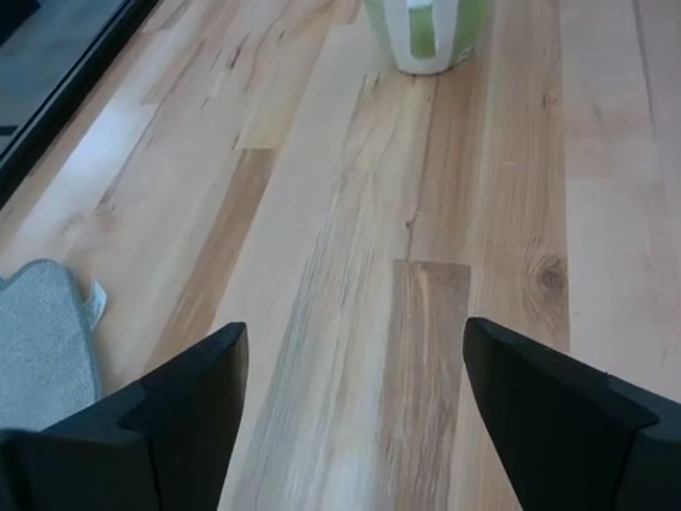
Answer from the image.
Is my end effector aligned on the bright green ceramic mug inside 50 mm? (Y/N) Answer: N
How far must I push the gripper forward so the fingertips line up with the bright green ceramic mug (mm)? Answer: 208 mm
